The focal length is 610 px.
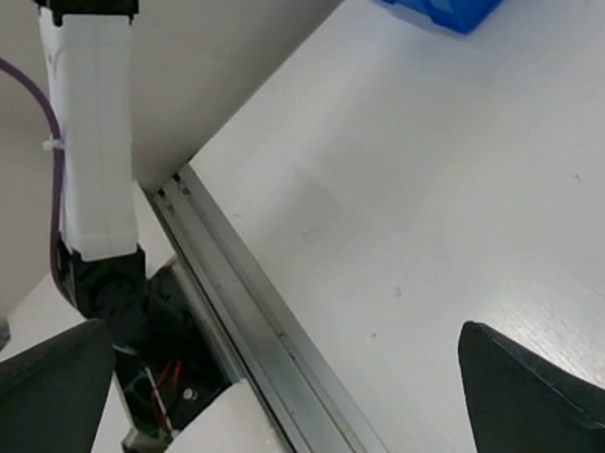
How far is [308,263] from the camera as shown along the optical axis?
570mm

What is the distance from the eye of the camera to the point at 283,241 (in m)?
0.606

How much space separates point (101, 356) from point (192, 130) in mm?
713

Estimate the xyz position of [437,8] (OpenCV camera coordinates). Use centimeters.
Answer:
(13.2, -21.3, 60.3)

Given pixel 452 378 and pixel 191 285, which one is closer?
pixel 452 378

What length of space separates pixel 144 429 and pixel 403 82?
0.429m

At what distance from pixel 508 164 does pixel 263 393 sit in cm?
28.1

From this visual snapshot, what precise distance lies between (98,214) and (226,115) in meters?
0.379

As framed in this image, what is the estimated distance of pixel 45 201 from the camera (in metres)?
0.787

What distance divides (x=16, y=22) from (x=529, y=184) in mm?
562

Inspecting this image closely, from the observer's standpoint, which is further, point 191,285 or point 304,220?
point 191,285

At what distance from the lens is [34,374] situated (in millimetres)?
107

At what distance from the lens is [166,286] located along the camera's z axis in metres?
0.674

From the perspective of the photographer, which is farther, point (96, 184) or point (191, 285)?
point (191, 285)

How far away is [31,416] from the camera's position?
0.105 metres

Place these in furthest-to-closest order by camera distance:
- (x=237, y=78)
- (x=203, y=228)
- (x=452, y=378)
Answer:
(x=237, y=78)
(x=203, y=228)
(x=452, y=378)

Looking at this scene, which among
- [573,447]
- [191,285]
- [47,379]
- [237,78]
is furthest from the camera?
[237,78]

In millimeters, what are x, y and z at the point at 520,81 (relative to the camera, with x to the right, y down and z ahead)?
(190, -126, 532)

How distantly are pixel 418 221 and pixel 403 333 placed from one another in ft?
0.333

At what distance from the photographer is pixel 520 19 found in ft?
1.876

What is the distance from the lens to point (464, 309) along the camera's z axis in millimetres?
448

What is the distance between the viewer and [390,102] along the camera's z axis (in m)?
0.619

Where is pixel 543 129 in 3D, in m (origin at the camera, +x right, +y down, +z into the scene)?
(0.195, -0.078, 0.491)
